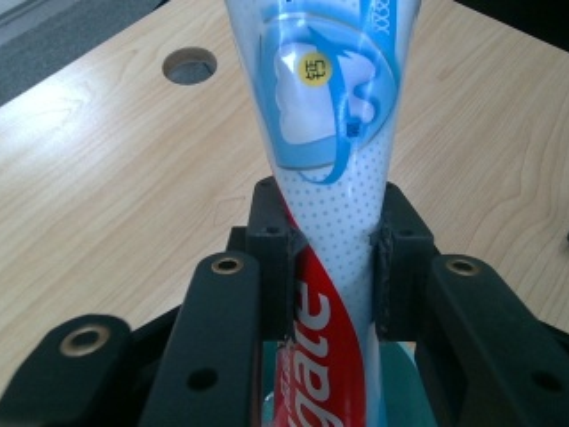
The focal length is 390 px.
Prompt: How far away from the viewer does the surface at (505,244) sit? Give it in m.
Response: Its depth is about 0.268 m.

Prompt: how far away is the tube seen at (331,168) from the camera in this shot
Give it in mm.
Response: Maybe 84 mm.

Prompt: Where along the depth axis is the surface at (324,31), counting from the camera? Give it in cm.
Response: Looks like 7.6 cm.

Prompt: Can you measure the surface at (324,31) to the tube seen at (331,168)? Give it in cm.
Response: Around 2.8 cm.

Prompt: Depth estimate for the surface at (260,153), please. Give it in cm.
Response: 30.6 cm from the camera.

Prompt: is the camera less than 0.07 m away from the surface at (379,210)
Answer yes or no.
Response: no

